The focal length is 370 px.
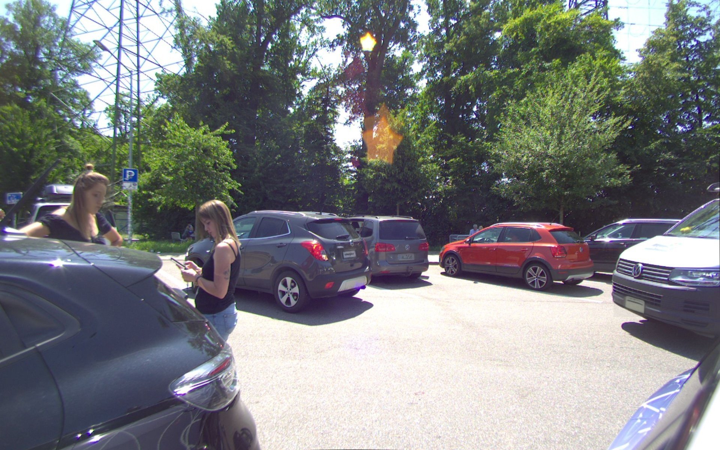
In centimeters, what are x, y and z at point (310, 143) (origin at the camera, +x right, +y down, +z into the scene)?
(-334, -553, 2763)

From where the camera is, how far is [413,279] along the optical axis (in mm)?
9548

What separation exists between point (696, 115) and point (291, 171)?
26.7 m

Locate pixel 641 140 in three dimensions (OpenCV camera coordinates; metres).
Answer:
(15.75, -4.26, 20.44)

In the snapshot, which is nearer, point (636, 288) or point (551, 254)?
point (636, 288)

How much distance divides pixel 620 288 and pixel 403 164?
13.0 m

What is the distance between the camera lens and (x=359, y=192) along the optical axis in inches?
1063

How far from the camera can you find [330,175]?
27.3m

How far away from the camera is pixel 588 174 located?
51.8 ft

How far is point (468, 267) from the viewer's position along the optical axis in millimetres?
9922

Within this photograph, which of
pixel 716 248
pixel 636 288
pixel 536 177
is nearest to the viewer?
pixel 716 248

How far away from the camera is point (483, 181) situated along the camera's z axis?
2473 centimetres

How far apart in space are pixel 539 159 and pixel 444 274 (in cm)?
977

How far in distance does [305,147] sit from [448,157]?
11.7 metres

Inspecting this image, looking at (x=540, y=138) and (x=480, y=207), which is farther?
(x=480, y=207)

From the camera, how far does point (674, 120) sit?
21.7 meters

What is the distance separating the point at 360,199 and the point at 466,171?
300 inches

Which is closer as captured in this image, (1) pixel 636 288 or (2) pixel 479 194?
(1) pixel 636 288

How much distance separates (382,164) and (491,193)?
8.83 meters

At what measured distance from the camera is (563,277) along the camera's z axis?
795cm

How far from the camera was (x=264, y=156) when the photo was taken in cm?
2982

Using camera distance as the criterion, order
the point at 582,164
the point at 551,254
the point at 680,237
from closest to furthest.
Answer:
the point at 680,237 < the point at 551,254 < the point at 582,164

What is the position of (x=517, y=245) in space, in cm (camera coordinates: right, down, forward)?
(381, 56, 873)
